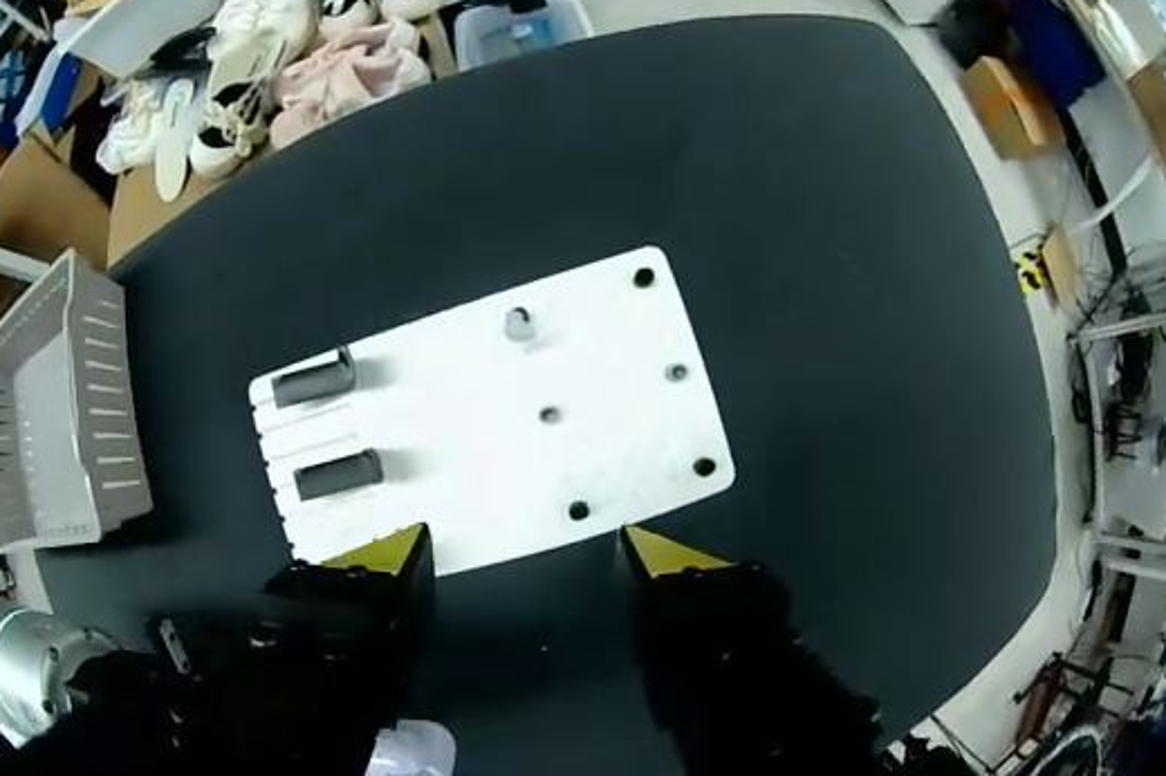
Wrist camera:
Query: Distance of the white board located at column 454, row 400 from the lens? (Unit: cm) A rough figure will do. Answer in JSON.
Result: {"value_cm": 29}
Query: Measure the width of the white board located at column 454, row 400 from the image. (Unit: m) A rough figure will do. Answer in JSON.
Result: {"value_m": 0.16}
